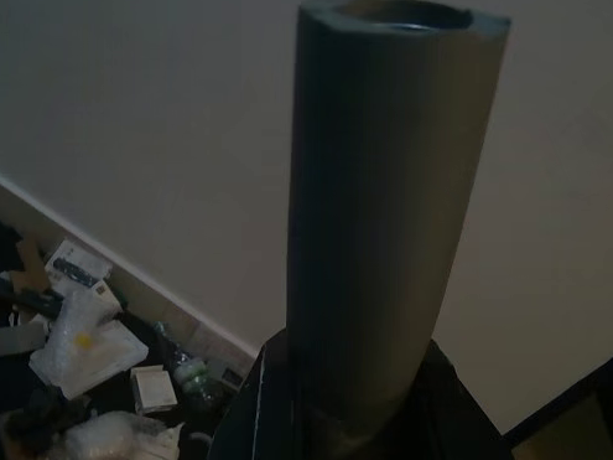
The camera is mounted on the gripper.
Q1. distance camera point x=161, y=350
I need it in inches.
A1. 32.8 inches

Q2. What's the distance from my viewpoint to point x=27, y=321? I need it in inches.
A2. 28.3 inches

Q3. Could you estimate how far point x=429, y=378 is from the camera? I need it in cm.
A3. 7.8 centimetres

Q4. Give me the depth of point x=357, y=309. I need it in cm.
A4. 6.4 centimetres

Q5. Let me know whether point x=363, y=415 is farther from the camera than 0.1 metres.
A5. no

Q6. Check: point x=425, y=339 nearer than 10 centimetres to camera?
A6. yes

